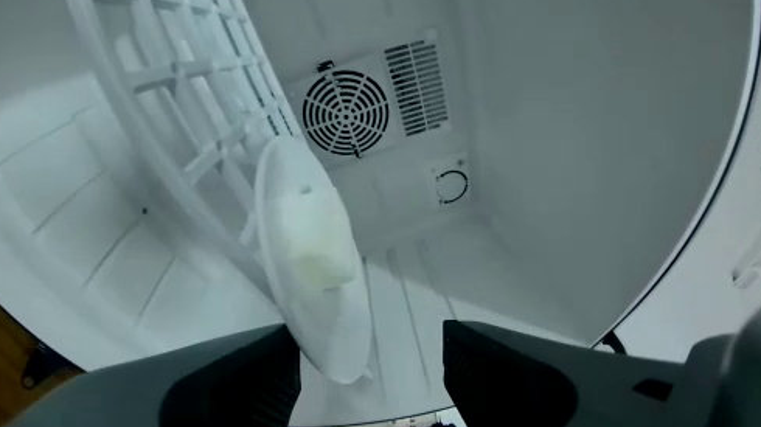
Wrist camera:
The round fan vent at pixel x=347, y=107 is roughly 9 centimeters across.
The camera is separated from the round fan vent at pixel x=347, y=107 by 23 centimeters.
